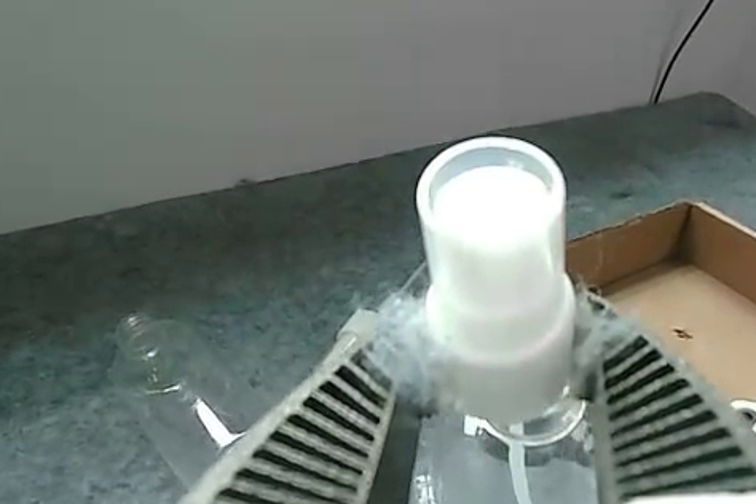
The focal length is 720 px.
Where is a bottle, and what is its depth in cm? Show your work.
Location: (173, 381)
Opposite edges: (139, 420), (210, 351)
Span in the image = √((210 − 139)² + (420 − 351)²) = 99 px
Real span ≈ 4.8 cm
Distance from the camera = focal length × real span ÷ span in the image = 720 × 4.8 ÷ 99 = 34.9 cm
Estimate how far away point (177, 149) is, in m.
0.48
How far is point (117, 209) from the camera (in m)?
0.48
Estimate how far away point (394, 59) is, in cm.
54.6
